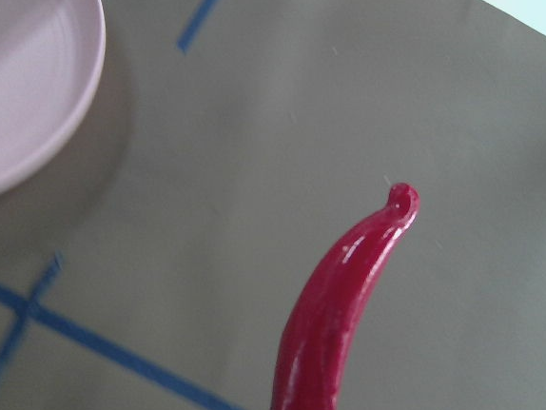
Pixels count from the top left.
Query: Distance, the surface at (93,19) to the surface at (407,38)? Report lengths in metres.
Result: Somewhere around 0.252 m.
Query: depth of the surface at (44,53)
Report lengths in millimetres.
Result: Around 317 mm.
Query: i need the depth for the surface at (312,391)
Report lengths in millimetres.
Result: Roughly 127 mm from the viewpoint.
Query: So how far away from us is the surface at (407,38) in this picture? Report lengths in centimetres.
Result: Around 38.3 cm.
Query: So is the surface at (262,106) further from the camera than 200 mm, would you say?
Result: Yes.
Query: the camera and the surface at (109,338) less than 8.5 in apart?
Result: No.
